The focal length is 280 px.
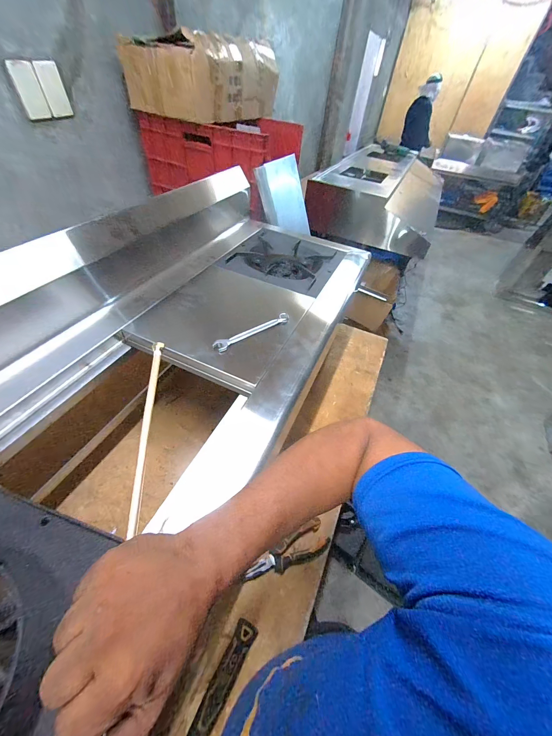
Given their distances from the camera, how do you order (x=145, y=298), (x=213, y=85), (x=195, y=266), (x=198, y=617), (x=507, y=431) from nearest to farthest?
(x=198, y=617), (x=195, y=266), (x=145, y=298), (x=213, y=85), (x=507, y=431)

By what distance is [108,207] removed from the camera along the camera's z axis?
110.8 cm

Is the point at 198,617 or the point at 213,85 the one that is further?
the point at 213,85

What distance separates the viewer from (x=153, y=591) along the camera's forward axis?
0.189 metres

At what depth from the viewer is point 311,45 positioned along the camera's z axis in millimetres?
1929

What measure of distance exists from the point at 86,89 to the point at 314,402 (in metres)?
1.232

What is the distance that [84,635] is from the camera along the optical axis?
164mm

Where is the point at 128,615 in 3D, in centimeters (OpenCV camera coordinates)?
(-9.1, 15.2, 17.1)

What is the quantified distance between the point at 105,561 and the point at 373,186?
7.983 ft

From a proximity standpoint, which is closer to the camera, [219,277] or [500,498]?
[219,277]

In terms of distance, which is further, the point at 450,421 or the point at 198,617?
the point at 450,421

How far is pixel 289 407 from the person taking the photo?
468 mm

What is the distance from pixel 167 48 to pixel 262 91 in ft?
1.372

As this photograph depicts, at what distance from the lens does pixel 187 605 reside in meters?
0.193

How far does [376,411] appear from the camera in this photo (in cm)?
181.8

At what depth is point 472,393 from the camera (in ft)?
6.474

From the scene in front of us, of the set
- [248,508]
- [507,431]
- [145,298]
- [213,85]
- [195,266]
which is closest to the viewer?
[248,508]

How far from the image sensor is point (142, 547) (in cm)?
21.4

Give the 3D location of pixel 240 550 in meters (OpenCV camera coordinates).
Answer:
(-0.030, 0.156, 0.237)

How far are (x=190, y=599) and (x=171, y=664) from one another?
0.106ft

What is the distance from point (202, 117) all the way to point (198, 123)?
0.021 meters

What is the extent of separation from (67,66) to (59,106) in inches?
4.26

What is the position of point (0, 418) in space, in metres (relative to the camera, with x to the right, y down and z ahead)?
(-0.420, 0.077, 0.423)
